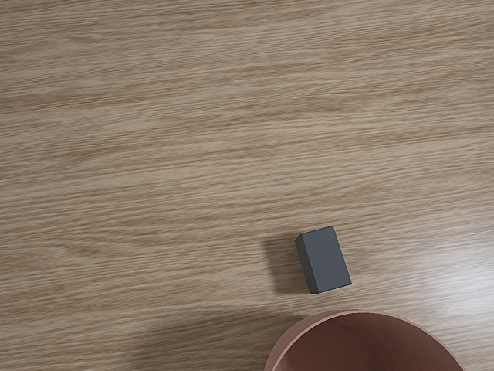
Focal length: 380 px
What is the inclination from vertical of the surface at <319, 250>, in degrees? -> 90 degrees
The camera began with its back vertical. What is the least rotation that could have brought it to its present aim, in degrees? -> 73 degrees
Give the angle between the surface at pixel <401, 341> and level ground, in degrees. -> 86 degrees
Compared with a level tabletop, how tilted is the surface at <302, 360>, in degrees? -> 0 degrees
